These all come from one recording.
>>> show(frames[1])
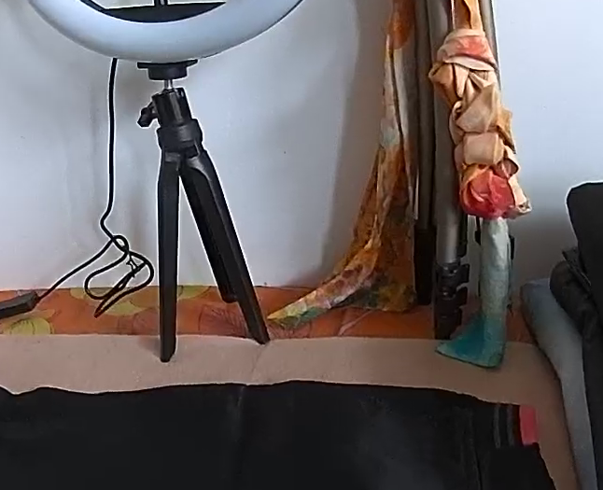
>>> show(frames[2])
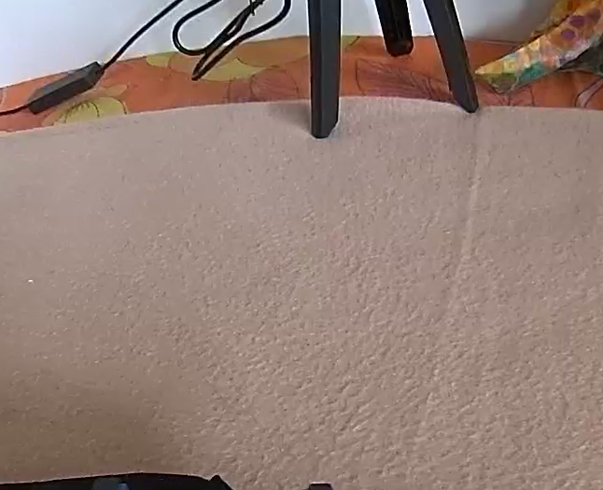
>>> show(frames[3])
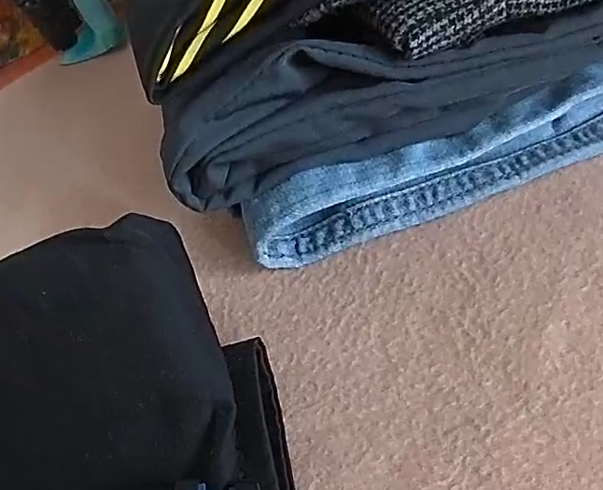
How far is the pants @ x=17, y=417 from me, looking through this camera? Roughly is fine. 138 millimeters.
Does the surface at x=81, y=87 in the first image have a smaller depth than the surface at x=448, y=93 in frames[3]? No.
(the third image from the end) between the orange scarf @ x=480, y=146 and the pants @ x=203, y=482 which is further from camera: The orange scarf.
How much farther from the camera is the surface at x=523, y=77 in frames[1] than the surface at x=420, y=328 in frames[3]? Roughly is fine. 276 millimeters.
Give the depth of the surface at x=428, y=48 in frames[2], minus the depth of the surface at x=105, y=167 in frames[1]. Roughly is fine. -182 millimeters.
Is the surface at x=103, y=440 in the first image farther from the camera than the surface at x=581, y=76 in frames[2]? Yes.
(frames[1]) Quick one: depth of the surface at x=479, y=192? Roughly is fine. 372 millimeters.
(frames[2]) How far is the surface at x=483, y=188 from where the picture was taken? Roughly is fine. 243 millimeters.
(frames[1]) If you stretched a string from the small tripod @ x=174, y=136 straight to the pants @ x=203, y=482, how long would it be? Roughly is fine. 242 millimeters.
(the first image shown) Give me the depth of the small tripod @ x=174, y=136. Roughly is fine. 410 millimeters.
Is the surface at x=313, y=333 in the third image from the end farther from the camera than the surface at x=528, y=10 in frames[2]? Yes.
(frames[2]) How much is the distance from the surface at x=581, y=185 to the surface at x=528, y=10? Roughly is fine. 159 millimeters.
